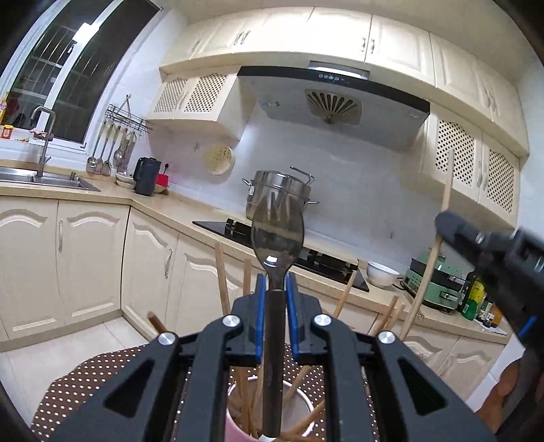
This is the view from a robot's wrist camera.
**Report the depth difference of the point at x=165, y=83 with respect to the point at x=106, y=144. Reply in plain English.**
18.1 centimeters, approximately.

**How far is the point at x=324, y=296 from where the picture was taken? Reply in plain English.**
The point at x=324, y=296 sits about 62.8 centimeters away.

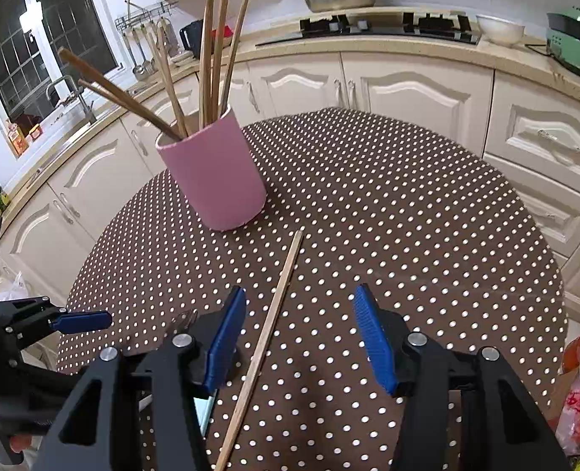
**Report the depth difference of the point at x=209, y=424 with respect to the point at x=488, y=388. Reply in plain English.**
9.3 centimeters, approximately.

**How far is the point at x=252, y=164 from where the picture was taken? Reply in plain English.**
The point at x=252, y=164 sits about 24.6 centimeters away.

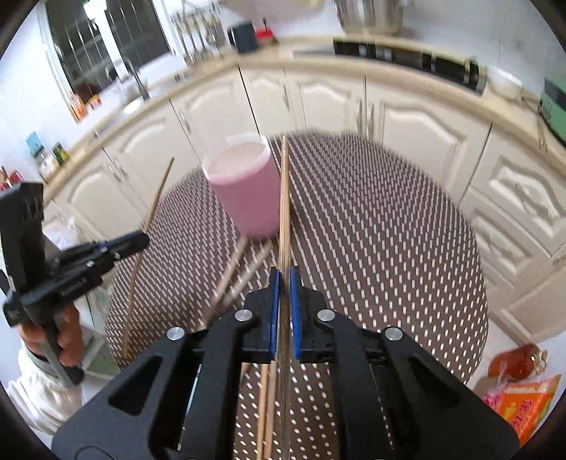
**Report the depth difference of the point at x=403, y=60 with respect to the point at x=413, y=329. Reply in plain English.**
33.4 centimeters, approximately.

**How far is the point at x=197, y=141 from where the picture was taken? Reply in plain English.**
The point at x=197, y=141 sits about 111.3 centimeters away.

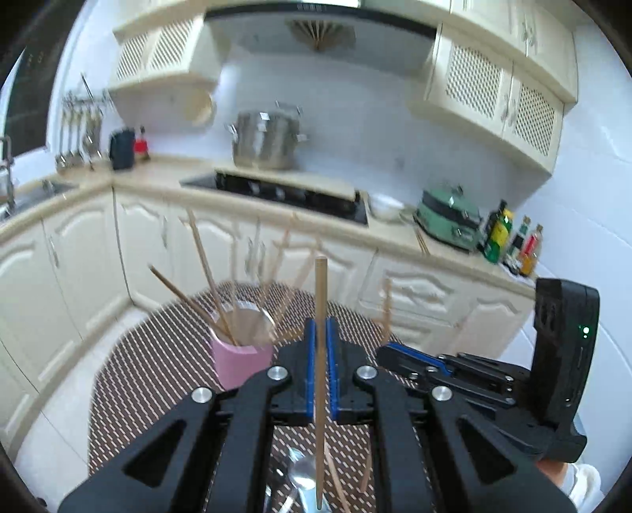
**Report the depth difference of the point at x=484, y=278 with respect to the point at x=395, y=407. Reply in plain English.**
68.5 centimeters, approximately.

**How far is the point at x=160, y=294 from where the picture was taken? Reply in plain English.**
The point at x=160, y=294 sits about 104.2 centimeters away.

